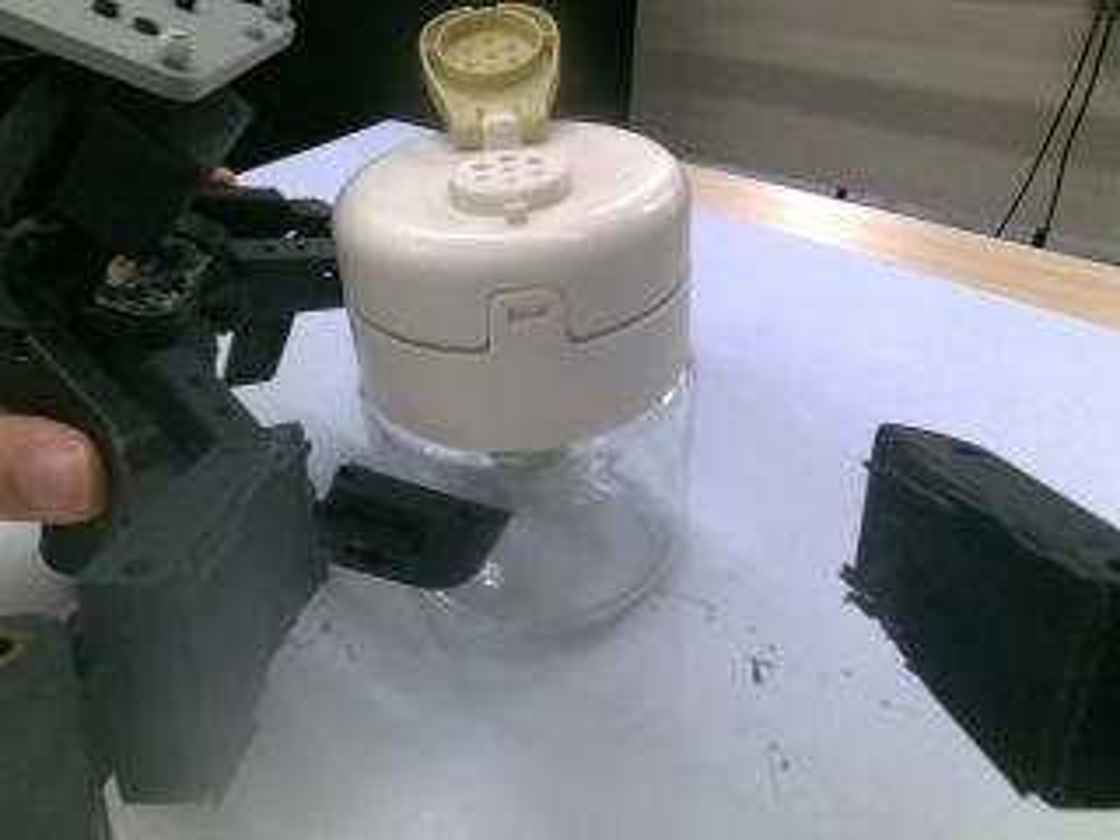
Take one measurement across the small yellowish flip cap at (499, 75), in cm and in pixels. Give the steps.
Real size ≈ 3.0 cm
Edge pixels: (424, 82), (557, 70)
Size in the image = √((557 − 424)² + (82 − 70)²) = 134 px
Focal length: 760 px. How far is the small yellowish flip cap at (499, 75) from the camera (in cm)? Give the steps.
Depth = focal length × real size ÷ size in the image = 760 × 3.0 ÷ 134 = 17.0 cm
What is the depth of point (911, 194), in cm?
134.9
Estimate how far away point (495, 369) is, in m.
0.15
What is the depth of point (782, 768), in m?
0.17
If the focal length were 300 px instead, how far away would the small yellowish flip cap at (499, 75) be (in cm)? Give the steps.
Depth = focal length × real size ÷ size in the image = 300 × 3.0 ÷ 134 = 6.7 cm
